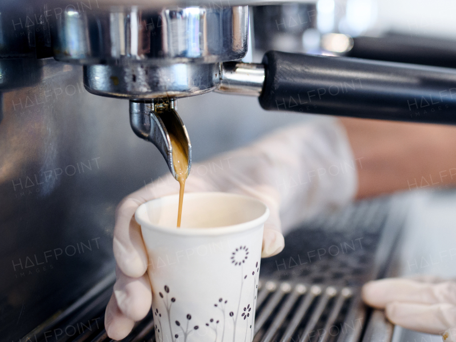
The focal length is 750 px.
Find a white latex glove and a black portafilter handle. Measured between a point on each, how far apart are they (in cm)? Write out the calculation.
White latex glove: at (247, 171), depth: about 47.1 cm
Black portafilter handle: at (374, 90), depth: about 36.4 cm
Gap in the image plane: about 7.7 cm
Depth gap = 47.1 - 36.4 = 10.7 cm
Distance = sqrt(gap in the image plane^2 + depth gap^2) = sqrt(7.7^2 + 10.7^2) = 13.2 cm
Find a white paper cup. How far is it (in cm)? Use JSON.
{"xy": [204, 271], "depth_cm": 33.3}
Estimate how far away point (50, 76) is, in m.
0.366
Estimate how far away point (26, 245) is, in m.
0.370
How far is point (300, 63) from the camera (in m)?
0.354
